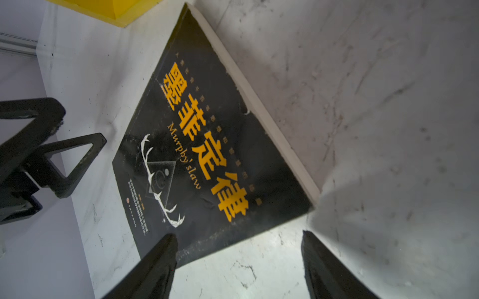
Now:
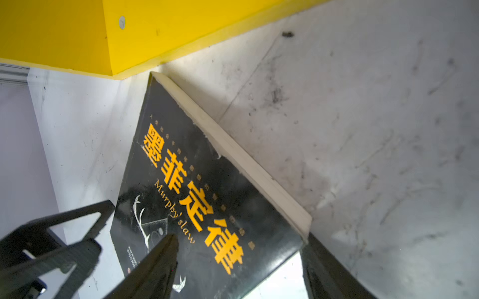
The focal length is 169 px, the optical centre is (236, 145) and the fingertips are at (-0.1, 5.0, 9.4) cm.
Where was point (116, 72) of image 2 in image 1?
[119, 14]
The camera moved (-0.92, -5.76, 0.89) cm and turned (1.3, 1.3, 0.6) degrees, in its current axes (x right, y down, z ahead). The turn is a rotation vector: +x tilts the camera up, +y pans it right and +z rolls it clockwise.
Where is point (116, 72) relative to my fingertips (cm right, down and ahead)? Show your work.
In image 1: (119, 14)
Lens distortion: small
Without the rotation = (119, 14) rotated by (-1.3, -1.3, -0.6) degrees = (114, 19)
Shift in y = 19 - 72 = -53 px
Pixels from centre = 19 - 145 = -126 px
Depth = (focal length * move down - pixels from centre * move ahead) / shift = (169 * (-5.76) - (-126) * 0.89) / (-53) = (-973.44 - (-112.14)) / (-53) = -861.3 / (-53) = 16.3 cm
Right of the camera ~ -11.6 cm
Down from the camera ~ -6.6 cm
From the fingertips = (right, down, depth) - fingertips = (-11.6, -6.6, 16.3) - (-0.1, 5.0, 9.4) = (-11.5, -11.6, 6.9) cm
Between the fingers? no
